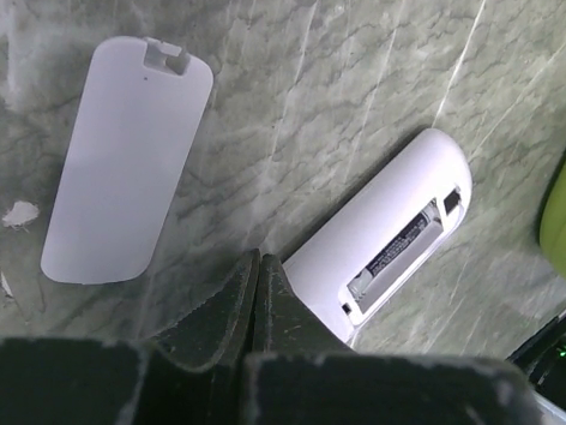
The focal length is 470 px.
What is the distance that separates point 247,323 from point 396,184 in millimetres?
90

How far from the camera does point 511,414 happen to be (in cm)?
3.1

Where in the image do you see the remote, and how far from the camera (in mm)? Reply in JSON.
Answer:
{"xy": [379, 234], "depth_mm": 157}

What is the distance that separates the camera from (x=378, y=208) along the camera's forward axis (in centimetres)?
15.9

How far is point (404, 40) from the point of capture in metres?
0.15

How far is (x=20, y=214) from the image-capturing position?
103 millimetres

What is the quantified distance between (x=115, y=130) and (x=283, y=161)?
0.06 metres

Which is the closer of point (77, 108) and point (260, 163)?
point (77, 108)

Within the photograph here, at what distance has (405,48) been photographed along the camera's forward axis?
153mm

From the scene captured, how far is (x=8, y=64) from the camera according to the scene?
8.9 cm

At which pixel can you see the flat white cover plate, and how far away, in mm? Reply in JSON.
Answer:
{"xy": [121, 163], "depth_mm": 109}

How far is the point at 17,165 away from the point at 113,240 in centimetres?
2.9

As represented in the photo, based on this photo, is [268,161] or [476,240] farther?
[476,240]

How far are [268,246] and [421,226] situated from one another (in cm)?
5.6

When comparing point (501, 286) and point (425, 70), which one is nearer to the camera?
point (425, 70)

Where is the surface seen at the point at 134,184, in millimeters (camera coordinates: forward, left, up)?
(113, 36, 7)

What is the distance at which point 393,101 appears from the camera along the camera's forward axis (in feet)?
0.53

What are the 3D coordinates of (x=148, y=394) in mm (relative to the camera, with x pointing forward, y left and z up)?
(37, 11, -14)

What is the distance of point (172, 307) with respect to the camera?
14.1cm
